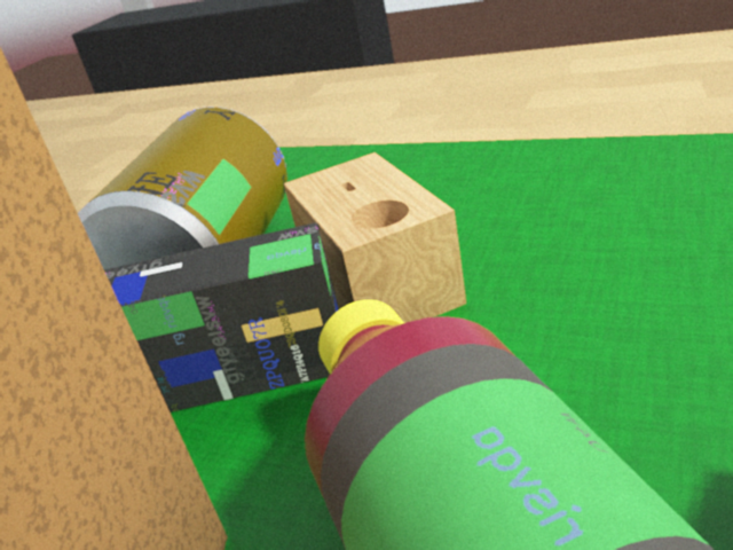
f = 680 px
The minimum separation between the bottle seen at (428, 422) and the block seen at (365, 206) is 3.8 centimeters.
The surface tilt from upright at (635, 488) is 50 degrees.
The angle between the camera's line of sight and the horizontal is 32 degrees.
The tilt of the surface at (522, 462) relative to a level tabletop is 4 degrees.
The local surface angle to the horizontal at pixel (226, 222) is 73 degrees.
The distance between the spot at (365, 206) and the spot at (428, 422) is 15.5 centimeters.
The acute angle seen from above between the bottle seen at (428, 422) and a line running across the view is 68 degrees.
